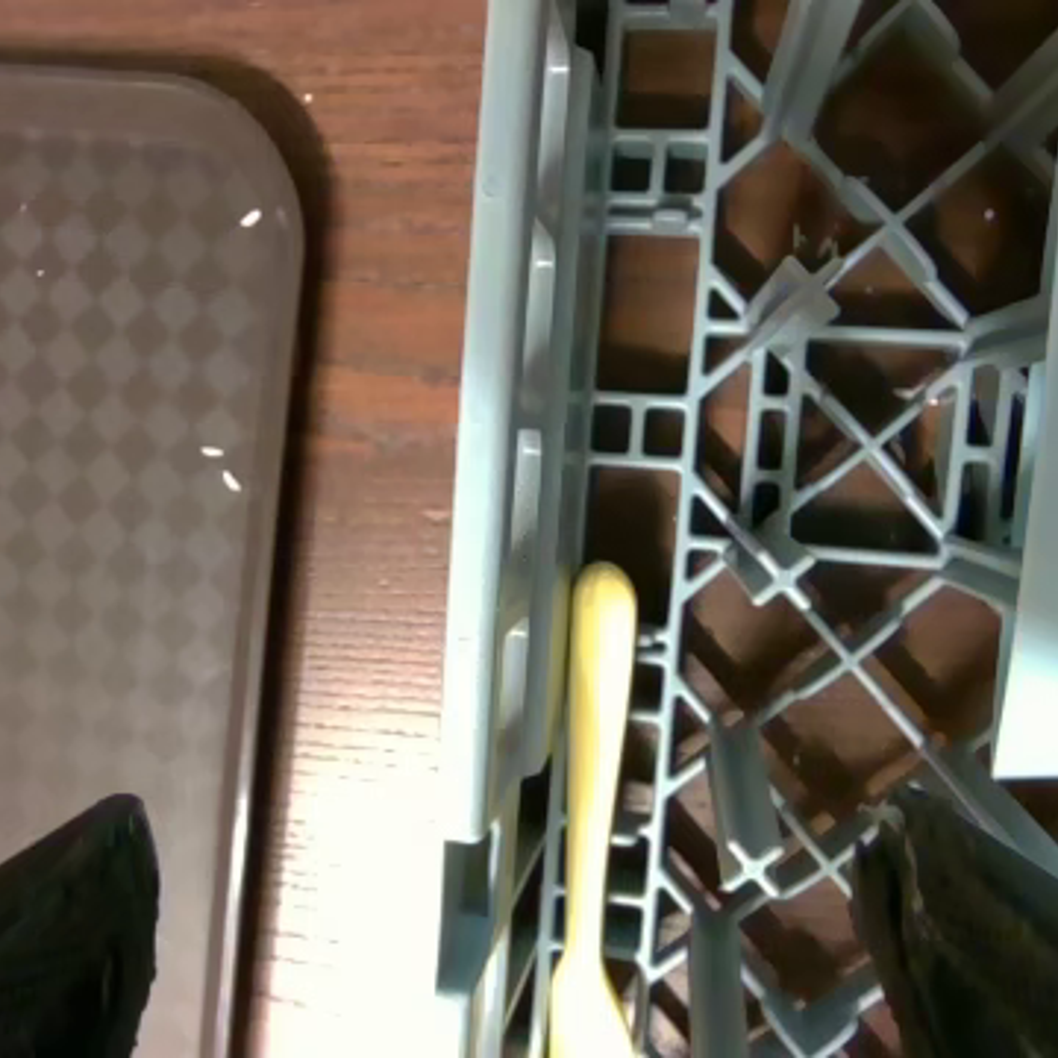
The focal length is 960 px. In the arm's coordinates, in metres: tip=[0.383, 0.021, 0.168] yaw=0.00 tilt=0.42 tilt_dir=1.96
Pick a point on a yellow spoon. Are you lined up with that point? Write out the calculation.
Yellow spoon: at (586, 1015)
Where the gripper would land: (599, 638)
Error right in the image ≈ -0.004 m
Error up in the image ≈ -0.107 m
Image right, in the arm's axes = (cos(yaw), sin(yaw)) = (cos(0.00), sin(0.00)) = (1.000, 0.000)
Image up, in the arm's axes = (-sin(yaw), cos(yaw)) = (0.000, 1.000)
Move = error right × image right + error up × image up = -0.004 × (1.000, 0.000) + (-0.107) × (0.000, 1.000) = (-0.004, -0.107) m
New position = tip + move = (0.383, 0.021) + (-0.004, -0.107) = (0.379, -0.086) m
Length of the move = √((-0.004)² + (-0.107)²) = 0.107 m
Lined up (within 0.02 m)? 0.107 ≥ 0.02, so no
